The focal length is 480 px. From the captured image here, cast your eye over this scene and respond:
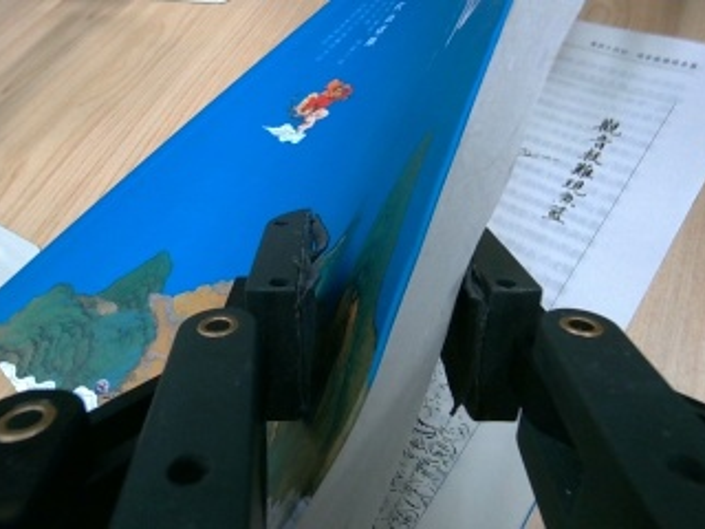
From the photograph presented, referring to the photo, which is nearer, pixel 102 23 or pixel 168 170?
pixel 168 170

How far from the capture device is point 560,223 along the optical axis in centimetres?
17.4

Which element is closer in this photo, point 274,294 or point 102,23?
point 274,294

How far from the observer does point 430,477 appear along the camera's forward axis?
13.6cm

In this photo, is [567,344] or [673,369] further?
[673,369]

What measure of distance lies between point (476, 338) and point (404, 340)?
0.012 metres

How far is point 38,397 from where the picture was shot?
0.061 metres

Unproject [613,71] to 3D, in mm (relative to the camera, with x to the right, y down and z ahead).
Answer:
(115, -85, 211)

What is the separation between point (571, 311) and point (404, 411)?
0.108 ft

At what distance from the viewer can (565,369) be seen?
0.213 feet

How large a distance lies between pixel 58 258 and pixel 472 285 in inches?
7.02

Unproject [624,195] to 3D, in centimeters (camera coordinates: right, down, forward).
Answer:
(9.9, -2.5, 17.6)

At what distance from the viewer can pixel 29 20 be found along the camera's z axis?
318 mm

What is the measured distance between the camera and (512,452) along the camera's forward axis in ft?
0.449

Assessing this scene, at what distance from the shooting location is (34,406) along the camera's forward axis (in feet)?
0.195

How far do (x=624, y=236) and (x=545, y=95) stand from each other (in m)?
0.077

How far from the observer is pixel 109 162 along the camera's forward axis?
0.228 meters
